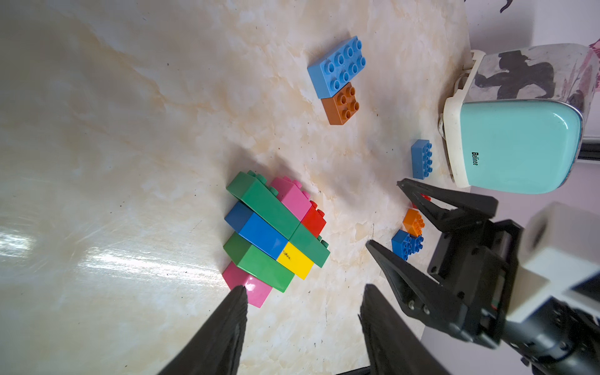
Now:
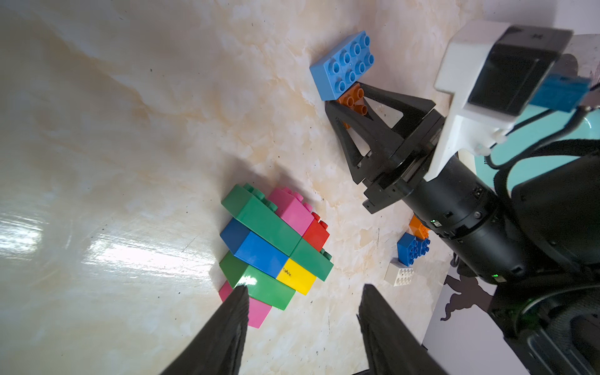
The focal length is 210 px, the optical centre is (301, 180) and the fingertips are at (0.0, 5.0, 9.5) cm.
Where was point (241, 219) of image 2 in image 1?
[245, 200]
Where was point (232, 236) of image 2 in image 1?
[236, 218]
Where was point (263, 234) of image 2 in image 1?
[265, 216]
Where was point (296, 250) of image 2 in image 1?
[295, 234]
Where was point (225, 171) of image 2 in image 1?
[230, 159]
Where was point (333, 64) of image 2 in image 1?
[328, 65]
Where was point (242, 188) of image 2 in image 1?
[246, 174]
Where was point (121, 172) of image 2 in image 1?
[139, 154]
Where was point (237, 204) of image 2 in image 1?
[242, 186]
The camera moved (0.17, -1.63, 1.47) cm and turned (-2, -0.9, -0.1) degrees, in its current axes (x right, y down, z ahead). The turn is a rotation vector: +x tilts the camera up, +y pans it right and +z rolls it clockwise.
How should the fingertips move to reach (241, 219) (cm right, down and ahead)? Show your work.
Same point in image 1: (245, 200)
Lens distortion: small
With the camera's turn undone = (245, 200) rotated by (2, 0.9, 0.1) degrees = (249, 192)
Shift in y = 192 - 219 = -27 px
Pixels from centre = 192 - 180 = 12 px
Depth = (focal length * move down - pixels from centre * move ahead) / shift = (210 * (-1.63) - 12 * 1.47) / (-27) = (-342.3 - 17.64) / (-27) = -359.94 / (-27) = 13.3 cm
Right of the camera ≈ -3.8 cm
Down from the camera ≈ 2.3 cm
Offset = (right, down, depth) - fingertips = (-3.8, 2.3, 13.3) - (0.0, 5.0, 9.5) = (-3.8, -2.7, 3.8) cm
Between the fingers? no
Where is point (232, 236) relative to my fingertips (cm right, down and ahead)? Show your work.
Same point in image 1: (236, 218)
Lens distortion: small
With the camera's turn undone = (236, 218) rotated by (2, 0.9, 0.1) degrees = (240, 210)
Shift in y = 210 - 236 = -26 px
Pixels from centre = 210 - 180 = 30 px
Depth = (focal length * move down - pixels from centre * move ahead) / shift = (210 * (-1.63) - 30 * 1.47) / (-26) = (-342.3 - 44.1) / (-26) = -386.4 / (-26) = 14.9 cm
Right of the camera ≈ -4.9 cm
Down from the camera ≈ 3.7 cm
Offset = (right, down, depth) - fingertips = (-4.9, 3.7, 14.9) - (0.0, 5.0, 9.5) = (-4.9, -1.3, 5.4) cm
Between the fingers? no
